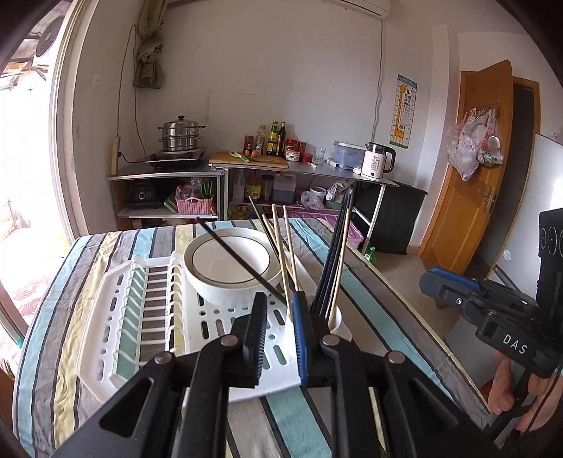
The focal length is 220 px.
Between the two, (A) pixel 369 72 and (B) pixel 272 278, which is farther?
(A) pixel 369 72

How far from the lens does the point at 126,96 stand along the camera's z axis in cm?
87.9

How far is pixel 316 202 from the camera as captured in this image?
1.538m

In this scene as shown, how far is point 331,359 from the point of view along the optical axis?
7.0 cm

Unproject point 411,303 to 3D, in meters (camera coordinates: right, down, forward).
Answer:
(0.984, 0.451, 1.330)

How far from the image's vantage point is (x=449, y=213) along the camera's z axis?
144.3cm

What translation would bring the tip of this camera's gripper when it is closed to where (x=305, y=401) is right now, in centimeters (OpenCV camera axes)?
(3.3, 15.7, 7.9)

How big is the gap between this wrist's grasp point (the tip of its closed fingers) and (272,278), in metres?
0.157

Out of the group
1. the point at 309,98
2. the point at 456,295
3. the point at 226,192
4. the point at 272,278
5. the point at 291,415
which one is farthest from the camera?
the point at 309,98

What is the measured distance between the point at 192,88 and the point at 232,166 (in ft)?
2.572

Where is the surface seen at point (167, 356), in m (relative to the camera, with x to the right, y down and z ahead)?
(-0.042, 0.043, 0.066)

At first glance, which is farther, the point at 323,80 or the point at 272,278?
the point at 323,80

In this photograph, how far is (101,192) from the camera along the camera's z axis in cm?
90.4

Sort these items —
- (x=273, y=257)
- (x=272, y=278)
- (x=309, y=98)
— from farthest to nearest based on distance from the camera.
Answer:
(x=309, y=98) > (x=273, y=257) > (x=272, y=278)

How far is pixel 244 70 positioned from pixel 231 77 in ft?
0.343

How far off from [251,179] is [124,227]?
963 millimetres

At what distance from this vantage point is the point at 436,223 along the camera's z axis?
5.504 feet

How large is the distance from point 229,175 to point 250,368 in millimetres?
1232

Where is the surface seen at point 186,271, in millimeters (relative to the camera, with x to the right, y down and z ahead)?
(-127, 41, 280)

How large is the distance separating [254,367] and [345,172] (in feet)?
4.717

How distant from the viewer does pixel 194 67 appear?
1.079m

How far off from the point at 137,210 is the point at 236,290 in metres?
1.274

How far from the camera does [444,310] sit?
4.119 ft

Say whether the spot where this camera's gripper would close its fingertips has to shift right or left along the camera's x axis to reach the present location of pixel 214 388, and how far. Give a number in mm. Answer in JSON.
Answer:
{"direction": "left", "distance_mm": 20}

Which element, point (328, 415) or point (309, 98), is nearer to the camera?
point (328, 415)

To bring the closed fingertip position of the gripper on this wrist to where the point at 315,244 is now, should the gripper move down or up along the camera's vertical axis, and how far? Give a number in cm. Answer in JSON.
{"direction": "up", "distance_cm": 2.9}

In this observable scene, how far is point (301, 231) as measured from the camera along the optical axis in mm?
574
